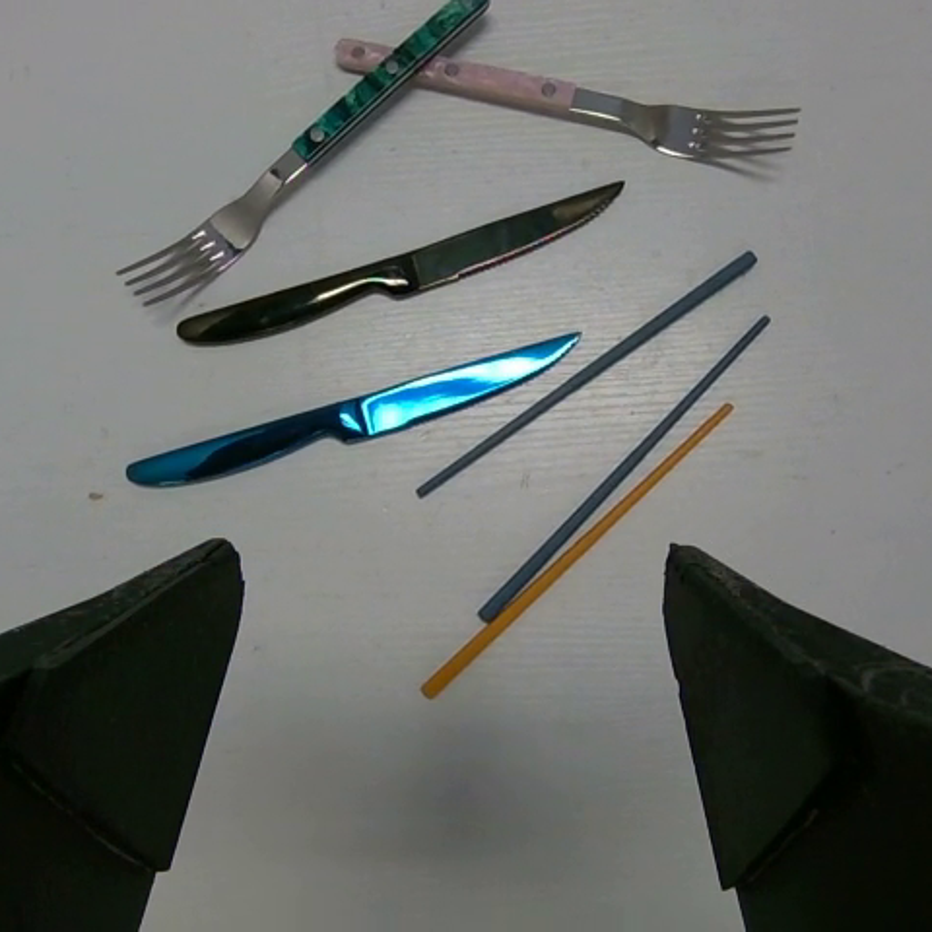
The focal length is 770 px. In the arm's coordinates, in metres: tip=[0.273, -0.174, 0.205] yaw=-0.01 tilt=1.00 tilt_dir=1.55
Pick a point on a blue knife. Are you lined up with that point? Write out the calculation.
Blue knife: pixel (410, 402)
Spot straight below the gripper: (467, 559)
Gap right in the picture ~ -0.026 m
Gap up in the picture ~ 0.071 m
Picture right, in the arm's axes = (cos(yaw), sin(yaw)) = (cos(-0.01), sin(-0.01)) = (1.000, -0.010)
Picture up, in the arm's axes = (-sin(yaw), cos(yaw)) = (0.010, 1.000)
Move = gap right * picture right + gap up * picture up = -0.026 * (1.000, -0.010) + 0.071 * (0.010, 1.000) = (-0.025, 0.071) m
Goal = tip + move = (0.273, -0.174) + (-0.025, 0.071) = (0.248, -0.103) m
Distance to move = sqrt((-0.025)**2 + 0.071**2) = 0.075 m
Lined up (within 0.02 m)? 0.075 >= 0.02, so no
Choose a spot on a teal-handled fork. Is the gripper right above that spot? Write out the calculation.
Teal-handled fork: pixel (204, 253)
Spot straight below the gripper: (467, 559)
Gap right in the picture ~ -0.124 m
Gap up in the picture ~ 0.144 m
Picture right, in the arm's axes = (cos(yaw), sin(yaw)) = (cos(-0.01), sin(-0.01)) = (1.000, -0.010)
Picture up, in the arm's axes = (-sin(yaw), cos(yaw)) = (0.010, 1.000)
Move = gap right * picture right + gap up * picture up = -0.124 * (1.000, -0.010) + 0.144 * (0.010, 1.000) = (-0.123, 0.145) m
Goal = tip + move = (0.273, -0.174) + (-0.123, 0.145) = (0.150, -0.029) m
Distance to move = sqrt((-0.123)**2 + 0.145**2) = 0.190 m
Lined up (within 0.02 m)? 0.190 >= 0.02, so no
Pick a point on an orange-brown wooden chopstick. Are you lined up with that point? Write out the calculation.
Orange-brown wooden chopstick: pixel (494, 630)
Spot straight below the gripper: (467, 559)
Gap right in the picture ~ 0.012 m
Gap up in the picture ~ -0.031 m
Picture right, in the arm's axes = (cos(yaw), sin(yaw)) = (cos(-0.01), sin(-0.01)) = (1.000, -0.010)
Picture up, in the arm's axes = (-sin(yaw), cos(yaw)) = (0.010, 1.000)
Move = gap right * picture right + gap up * picture up = 0.012 * (1.000, -0.010) + (-0.031) * (0.010, 1.000) = (0.012, -0.031) m
Goal = tip + move = (0.273, -0.174) + (0.012, -0.031) = (0.285, -0.205) m
Distance to move = sqrt(0.012**2 + (-0.031)**2) = 0.033 m
Lined up (within 0.02 m)? 0.033 >= 0.02, so no
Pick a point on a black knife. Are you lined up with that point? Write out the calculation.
Black knife: pixel (441, 263)
Spot straight below the gripper: (467, 559)
Gap right in the picture ~ -0.011 m
Gap up in the picture ~ 0.137 m
Picture right, in the arm's axes = (cos(yaw), sin(yaw)) = (cos(-0.01), sin(-0.01)) = (1.000, -0.010)
Picture up, in the arm's axes = (-sin(yaw), cos(yaw)) = (0.010, 1.000)
Move = gap right * picture right + gap up * picture up = -0.011 * (1.000, -0.010) + 0.137 * (0.010, 1.000) = (-0.010, 0.137) m
Goal = tip + move = (0.273, -0.174) + (-0.010, 0.137) = (0.263, -0.037) m
Distance to move = sqrt((-0.010)**2 + 0.137**2) = 0.137 m
Lined up (within 0.02 m)? 0.137 >= 0.02, so no
